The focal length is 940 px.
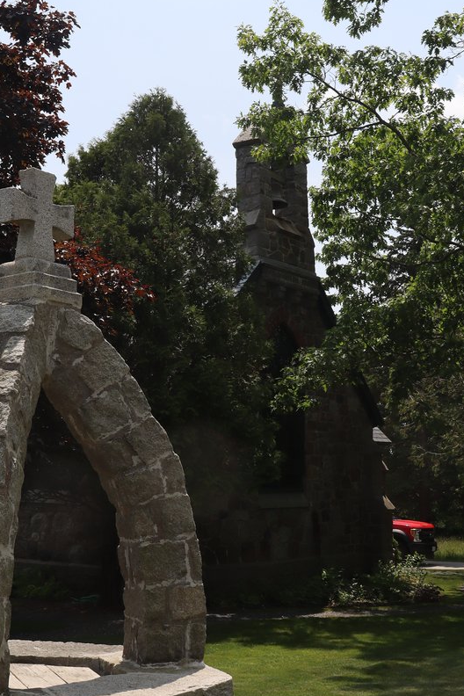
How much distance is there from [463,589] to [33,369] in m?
18.4

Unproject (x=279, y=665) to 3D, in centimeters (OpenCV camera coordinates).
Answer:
(59, 396, 1164)

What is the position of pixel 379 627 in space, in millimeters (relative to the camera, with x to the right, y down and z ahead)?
(2409, 4583, 15460)

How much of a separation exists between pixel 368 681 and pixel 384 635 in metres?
3.77

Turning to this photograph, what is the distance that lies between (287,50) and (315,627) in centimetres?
982

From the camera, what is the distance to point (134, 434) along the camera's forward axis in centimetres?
538

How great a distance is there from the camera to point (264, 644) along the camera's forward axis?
13237 mm

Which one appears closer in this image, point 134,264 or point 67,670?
point 67,670

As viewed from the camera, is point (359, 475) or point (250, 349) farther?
point (359, 475)

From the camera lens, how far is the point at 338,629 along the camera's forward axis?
15.1 metres

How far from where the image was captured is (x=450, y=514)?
37.2 meters

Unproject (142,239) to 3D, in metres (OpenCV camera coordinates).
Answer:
(-1.47, -1.77, 15.36)

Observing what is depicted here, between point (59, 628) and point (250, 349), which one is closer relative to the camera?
point (59, 628)

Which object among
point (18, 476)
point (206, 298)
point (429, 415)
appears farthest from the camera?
point (429, 415)

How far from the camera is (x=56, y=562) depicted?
18.1 meters

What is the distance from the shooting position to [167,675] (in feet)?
16.6

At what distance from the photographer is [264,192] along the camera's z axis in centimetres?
1909

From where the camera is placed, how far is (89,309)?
39.3 feet

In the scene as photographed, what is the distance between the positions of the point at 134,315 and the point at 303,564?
7.58 metres

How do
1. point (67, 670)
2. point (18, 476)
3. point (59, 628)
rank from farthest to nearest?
point (59, 628) → point (67, 670) → point (18, 476)

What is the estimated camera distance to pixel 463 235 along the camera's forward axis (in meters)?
15.1

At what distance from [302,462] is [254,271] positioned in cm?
412

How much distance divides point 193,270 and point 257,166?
3.88 metres
